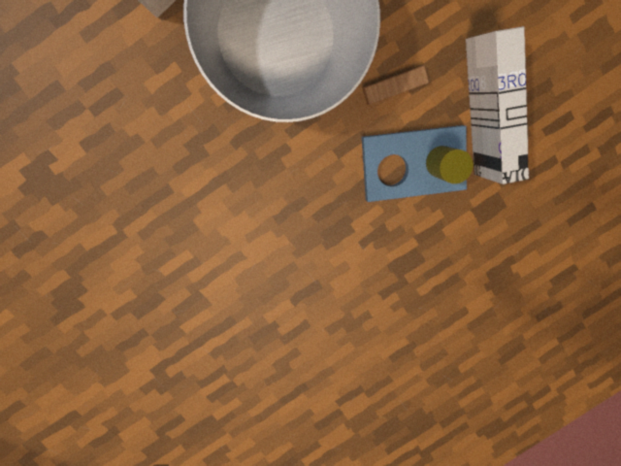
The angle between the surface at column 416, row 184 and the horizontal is 0 degrees.
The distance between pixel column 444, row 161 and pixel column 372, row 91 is 8.4 cm.
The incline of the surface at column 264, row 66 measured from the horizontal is 0 degrees.
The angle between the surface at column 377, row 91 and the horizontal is 0 degrees.
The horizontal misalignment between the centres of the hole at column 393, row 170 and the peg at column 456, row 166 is 4.4 cm.
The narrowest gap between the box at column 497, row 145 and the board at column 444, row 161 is 0.8 cm.
